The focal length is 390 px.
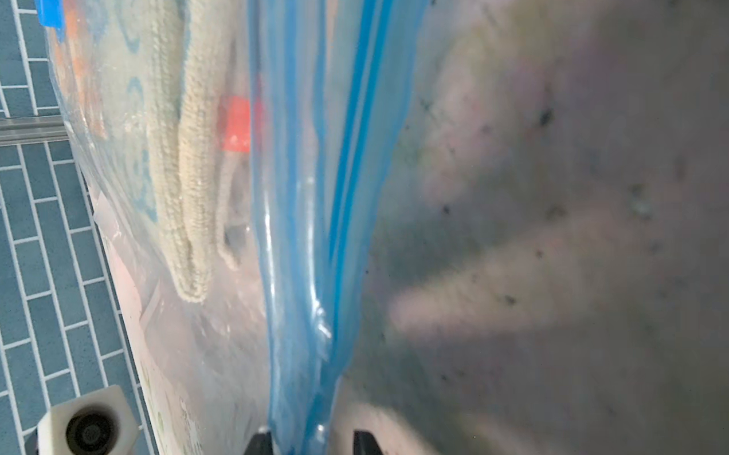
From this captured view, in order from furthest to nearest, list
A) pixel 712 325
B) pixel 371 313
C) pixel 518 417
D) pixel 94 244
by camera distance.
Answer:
pixel 94 244
pixel 371 313
pixel 518 417
pixel 712 325

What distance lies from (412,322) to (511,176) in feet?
0.129

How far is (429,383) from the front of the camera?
9.3 cm

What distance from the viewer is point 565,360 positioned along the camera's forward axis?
0.227 feet

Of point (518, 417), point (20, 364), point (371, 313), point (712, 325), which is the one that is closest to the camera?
point (712, 325)

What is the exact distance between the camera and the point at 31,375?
0.535 meters

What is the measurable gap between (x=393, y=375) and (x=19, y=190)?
786mm

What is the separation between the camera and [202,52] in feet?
0.361

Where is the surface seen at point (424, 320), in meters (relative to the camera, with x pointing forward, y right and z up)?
(0.090, 0.013, -0.020)

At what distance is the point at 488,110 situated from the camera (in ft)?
0.230

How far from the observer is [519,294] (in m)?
0.073

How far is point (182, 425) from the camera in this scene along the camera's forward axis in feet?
1.148

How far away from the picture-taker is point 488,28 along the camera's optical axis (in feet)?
0.219

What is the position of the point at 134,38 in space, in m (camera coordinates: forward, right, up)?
(0.139, -0.091, 0.070)

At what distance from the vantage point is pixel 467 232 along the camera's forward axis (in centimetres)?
7.7

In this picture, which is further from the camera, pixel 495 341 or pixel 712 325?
pixel 495 341

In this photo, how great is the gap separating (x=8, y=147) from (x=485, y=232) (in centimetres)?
84.4

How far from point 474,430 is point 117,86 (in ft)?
0.640

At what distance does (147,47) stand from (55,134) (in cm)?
71.1

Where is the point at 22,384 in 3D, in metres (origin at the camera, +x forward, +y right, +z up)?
(0.525, -0.536, -0.231)

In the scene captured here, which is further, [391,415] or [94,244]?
[94,244]

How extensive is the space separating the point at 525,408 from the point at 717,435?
0.025 meters

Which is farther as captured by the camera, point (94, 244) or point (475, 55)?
point (94, 244)
